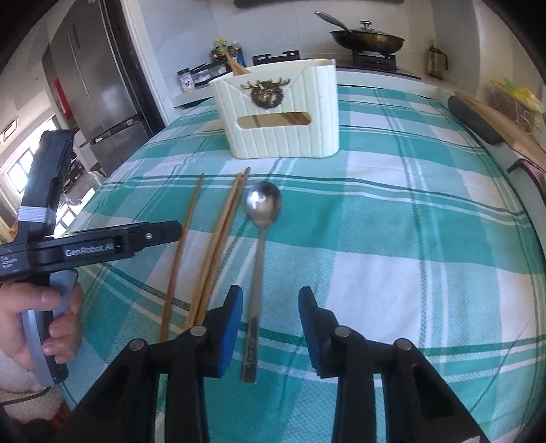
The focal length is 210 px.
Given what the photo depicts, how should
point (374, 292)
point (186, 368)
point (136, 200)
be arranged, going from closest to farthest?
point (186, 368) < point (374, 292) < point (136, 200)

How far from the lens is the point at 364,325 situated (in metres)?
0.125

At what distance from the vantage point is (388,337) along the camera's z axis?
0.115 m

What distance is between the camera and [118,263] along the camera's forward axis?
208mm

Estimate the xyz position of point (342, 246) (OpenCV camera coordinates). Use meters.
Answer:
(0.061, 0.009, 0.170)

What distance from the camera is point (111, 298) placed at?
17.6 centimetres

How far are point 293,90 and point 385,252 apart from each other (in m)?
0.192

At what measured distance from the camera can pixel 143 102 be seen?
66.4 cm

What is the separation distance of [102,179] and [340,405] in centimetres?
210.2

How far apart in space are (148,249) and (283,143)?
21.2 cm

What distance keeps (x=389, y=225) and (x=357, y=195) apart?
0.157ft

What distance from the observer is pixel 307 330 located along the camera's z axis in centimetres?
9.0

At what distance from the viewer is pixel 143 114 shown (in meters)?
0.719

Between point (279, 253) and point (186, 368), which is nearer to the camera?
point (186, 368)

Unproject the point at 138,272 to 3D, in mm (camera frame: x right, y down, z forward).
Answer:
(-143, 40, 194)

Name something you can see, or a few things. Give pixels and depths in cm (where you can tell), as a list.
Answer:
- single chopstick (181, 239)
- cream utensil holder (287, 136): 24.5 cm
- metal spoon (263, 208): 19.4 cm

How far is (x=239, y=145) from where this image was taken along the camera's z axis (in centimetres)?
27.2

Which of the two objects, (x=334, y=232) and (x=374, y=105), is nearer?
(x=334, y=232)
